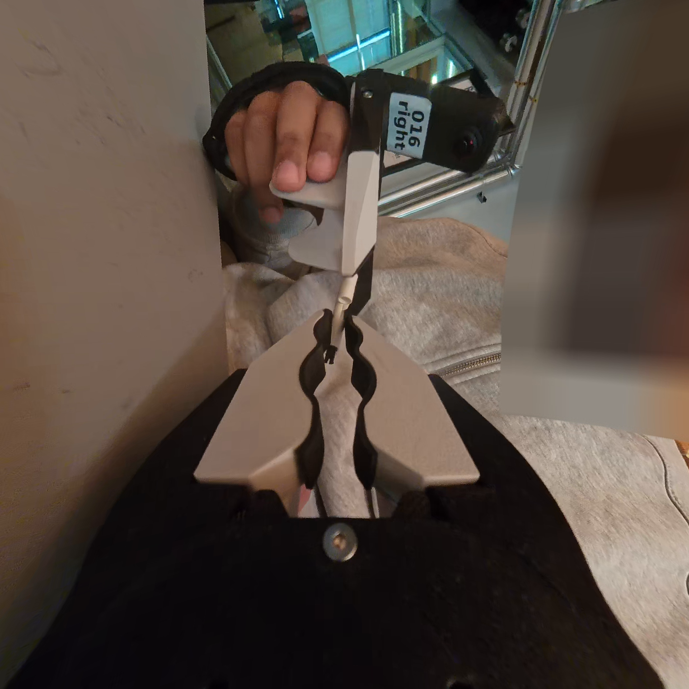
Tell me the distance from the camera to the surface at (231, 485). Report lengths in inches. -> The depth is 2.5 inches.
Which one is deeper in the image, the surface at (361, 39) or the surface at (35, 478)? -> That's the surface at (361, 39).
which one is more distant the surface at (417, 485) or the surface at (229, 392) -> The surface at (229, 392) is more distant.
